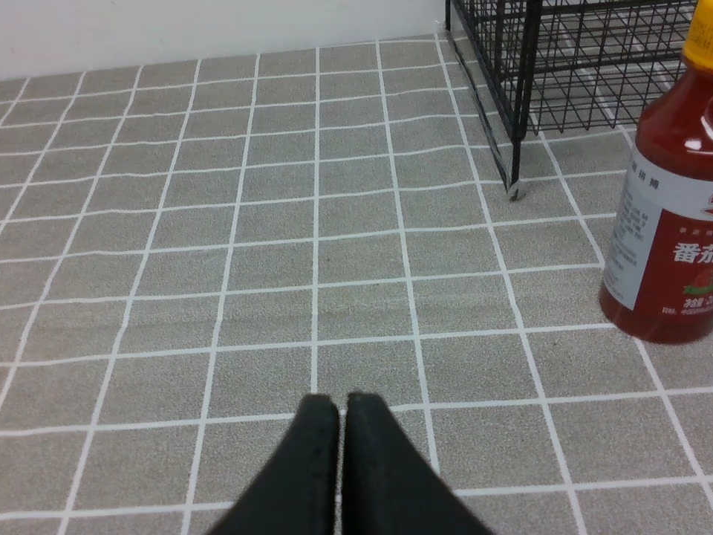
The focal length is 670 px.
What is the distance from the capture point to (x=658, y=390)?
0.28 metres

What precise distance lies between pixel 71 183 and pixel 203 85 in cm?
13.9

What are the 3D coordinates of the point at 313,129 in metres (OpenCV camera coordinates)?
(-0.029, -0.093, 0.451)

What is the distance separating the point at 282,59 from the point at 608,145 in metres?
0.26

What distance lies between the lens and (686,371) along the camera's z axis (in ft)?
0.95

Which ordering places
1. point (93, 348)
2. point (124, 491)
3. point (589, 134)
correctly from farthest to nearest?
point (589, 134) > point (93, 348) > point (124, 491)

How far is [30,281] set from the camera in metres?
0.35

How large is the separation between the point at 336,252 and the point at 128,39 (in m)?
0.30

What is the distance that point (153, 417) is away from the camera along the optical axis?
284 mm

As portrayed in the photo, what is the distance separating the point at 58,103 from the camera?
0.50 m

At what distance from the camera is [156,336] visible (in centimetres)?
31.9

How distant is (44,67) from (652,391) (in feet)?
1.64

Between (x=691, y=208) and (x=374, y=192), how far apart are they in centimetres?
18.3

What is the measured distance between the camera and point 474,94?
473mm

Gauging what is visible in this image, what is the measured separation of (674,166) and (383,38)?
350 millimetres

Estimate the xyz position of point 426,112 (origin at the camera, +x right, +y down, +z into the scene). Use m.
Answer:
(0.047, -0.105, 0.458)

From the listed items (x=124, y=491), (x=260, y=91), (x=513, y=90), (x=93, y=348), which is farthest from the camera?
(x=260, y=91)

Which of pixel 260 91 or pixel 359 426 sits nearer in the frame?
pixel 359 426

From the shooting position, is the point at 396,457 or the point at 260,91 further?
the point at 260,91

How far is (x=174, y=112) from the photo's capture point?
0.48m

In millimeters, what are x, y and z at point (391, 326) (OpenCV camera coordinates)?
(16, 28, 317)

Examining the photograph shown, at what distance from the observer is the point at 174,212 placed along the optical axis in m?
0.39

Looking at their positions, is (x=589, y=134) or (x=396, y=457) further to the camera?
(x=589, y=134)
